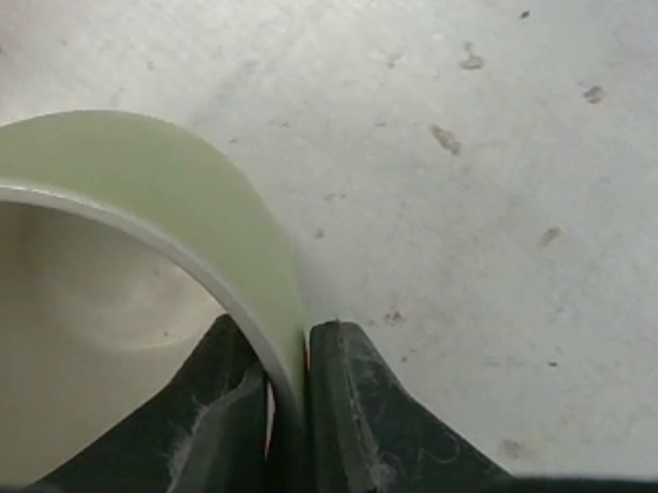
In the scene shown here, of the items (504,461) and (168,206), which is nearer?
(168,206)

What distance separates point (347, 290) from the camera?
263mm

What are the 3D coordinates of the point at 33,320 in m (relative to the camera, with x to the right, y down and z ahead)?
(-0.062, 0.016, 0.186)

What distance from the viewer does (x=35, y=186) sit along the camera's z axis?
105 millimetres

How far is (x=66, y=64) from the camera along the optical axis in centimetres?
25.1

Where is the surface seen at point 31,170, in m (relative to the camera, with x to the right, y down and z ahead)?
(-0.039, -0.010, 0.113)

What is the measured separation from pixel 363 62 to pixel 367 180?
0.034 meters

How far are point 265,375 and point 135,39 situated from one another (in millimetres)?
163

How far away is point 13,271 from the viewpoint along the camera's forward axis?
0.180m

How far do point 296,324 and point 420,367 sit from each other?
0.143 m

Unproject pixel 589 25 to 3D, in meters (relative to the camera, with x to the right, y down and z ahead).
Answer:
(0.075, -0.063, 0.254)

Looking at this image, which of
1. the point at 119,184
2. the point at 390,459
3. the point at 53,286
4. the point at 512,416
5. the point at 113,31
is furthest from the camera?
the point at 512,416

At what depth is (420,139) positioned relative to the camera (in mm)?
257

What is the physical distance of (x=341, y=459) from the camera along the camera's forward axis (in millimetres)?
87

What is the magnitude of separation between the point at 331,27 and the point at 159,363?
108mm

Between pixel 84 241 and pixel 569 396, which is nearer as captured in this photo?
pixel 84 241

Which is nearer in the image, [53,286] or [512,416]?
[53,286]

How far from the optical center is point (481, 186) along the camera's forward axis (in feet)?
0.852

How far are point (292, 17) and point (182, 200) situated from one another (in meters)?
0.132

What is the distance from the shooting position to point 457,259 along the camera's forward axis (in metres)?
0.263

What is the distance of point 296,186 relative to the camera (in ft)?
0.847

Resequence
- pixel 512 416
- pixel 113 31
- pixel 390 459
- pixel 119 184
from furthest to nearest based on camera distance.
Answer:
pixel 512 416 > pixel 113 31 > pixel 119 184 > pixel 390 459
